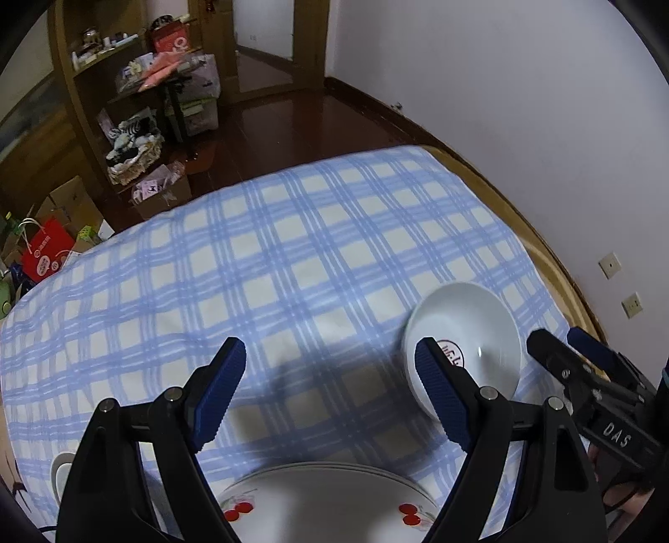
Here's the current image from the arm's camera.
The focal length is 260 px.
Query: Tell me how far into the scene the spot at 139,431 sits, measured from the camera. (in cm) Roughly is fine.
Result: Close to 5 cm.
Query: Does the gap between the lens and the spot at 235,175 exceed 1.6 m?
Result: no
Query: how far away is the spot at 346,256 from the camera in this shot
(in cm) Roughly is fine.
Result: About 26 cm from the camera.
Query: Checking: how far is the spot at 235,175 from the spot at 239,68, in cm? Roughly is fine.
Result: About 109 cm apart.
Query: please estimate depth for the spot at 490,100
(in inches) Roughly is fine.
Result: It's 29 in away.
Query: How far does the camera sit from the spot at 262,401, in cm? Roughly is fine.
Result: About 18 cm from the camera.
